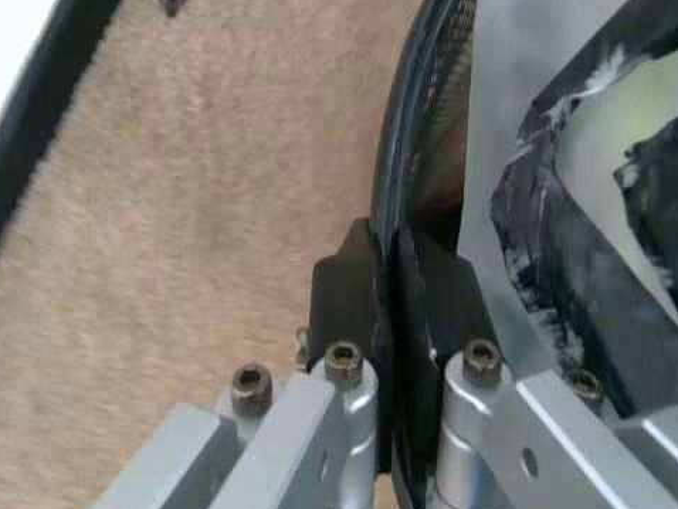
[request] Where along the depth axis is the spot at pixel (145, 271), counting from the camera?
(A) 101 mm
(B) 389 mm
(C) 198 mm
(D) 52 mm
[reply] (B)
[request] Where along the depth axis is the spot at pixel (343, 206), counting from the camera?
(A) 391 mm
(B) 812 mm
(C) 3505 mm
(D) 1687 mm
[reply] (A)
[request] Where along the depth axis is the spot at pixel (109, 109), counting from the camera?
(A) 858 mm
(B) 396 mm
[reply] (B)
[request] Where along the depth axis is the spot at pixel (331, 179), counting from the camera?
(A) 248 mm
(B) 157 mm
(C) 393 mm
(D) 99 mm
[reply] (C)
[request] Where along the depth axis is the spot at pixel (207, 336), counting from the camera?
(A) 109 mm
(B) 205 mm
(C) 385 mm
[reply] (C)
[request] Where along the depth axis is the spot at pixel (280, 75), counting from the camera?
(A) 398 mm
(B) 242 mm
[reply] (A)
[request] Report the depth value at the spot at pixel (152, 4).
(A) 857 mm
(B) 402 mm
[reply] (B)
